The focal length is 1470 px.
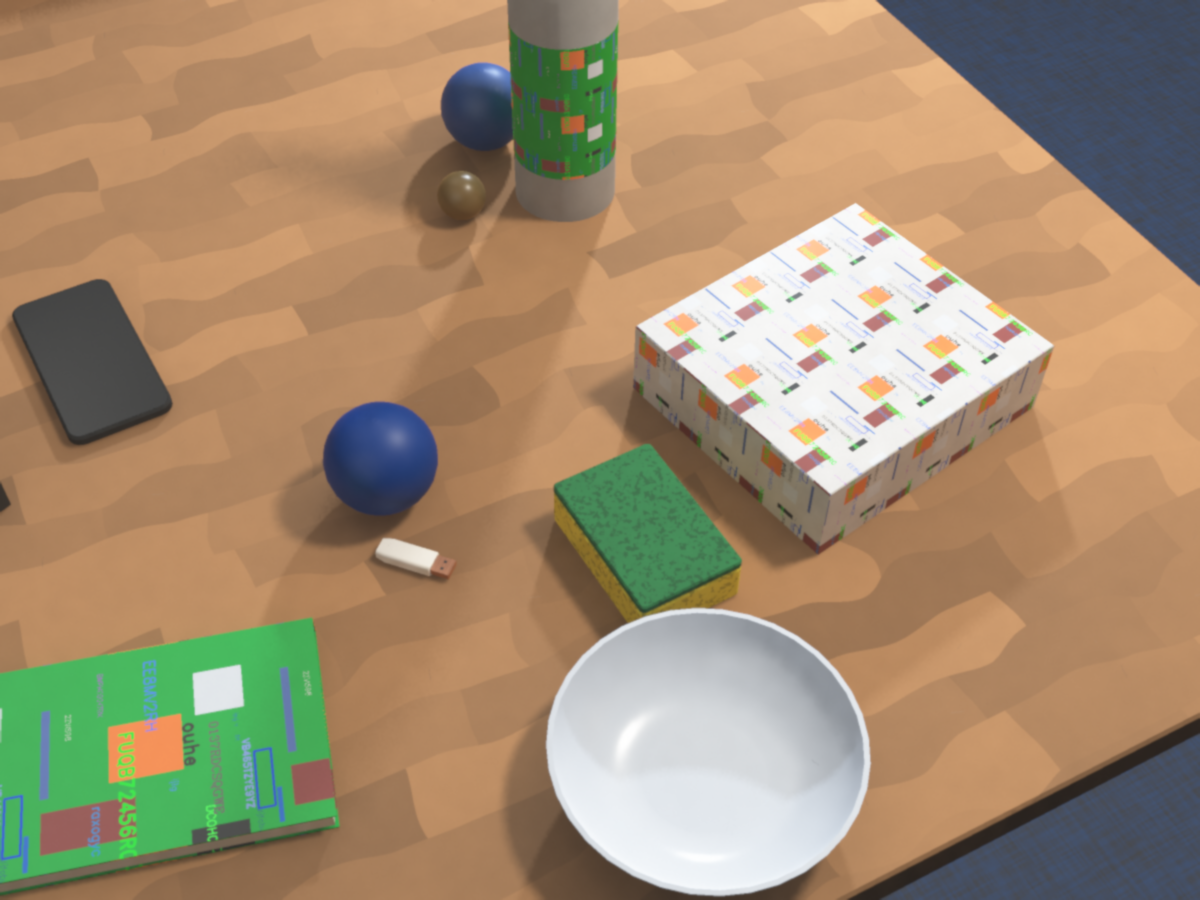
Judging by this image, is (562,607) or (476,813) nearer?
(476,813)

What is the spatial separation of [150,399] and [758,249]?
443mm

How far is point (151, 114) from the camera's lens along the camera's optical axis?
3.886 feet

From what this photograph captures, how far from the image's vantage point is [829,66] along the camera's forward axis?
123.5 cm

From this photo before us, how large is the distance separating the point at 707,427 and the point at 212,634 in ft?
1.07

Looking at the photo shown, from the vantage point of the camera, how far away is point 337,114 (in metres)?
1.19

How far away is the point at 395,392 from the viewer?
0.99m

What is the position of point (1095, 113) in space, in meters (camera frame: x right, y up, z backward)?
(0.876, 0.595, -2.606)

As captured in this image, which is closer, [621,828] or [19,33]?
[621,828]

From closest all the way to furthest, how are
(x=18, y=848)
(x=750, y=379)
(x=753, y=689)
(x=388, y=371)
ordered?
(x=18, y=848) < (x=753, y=689) < (x=750, y=379) < (x=388, y=371)

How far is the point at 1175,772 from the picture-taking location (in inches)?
69.12

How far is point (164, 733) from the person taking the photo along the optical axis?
80.1 centimetres

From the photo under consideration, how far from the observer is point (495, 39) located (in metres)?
1.26

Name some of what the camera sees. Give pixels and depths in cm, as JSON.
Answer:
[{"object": "ball", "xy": [461, 195], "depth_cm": 107.6}, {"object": "sponge", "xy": [645, 536], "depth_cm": 86.6}]

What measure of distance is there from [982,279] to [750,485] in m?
0.27

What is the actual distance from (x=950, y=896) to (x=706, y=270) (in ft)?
3.00

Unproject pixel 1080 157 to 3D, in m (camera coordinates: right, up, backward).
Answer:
(0.823, 0.501, -2.524)

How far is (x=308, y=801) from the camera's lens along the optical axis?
0.78 m
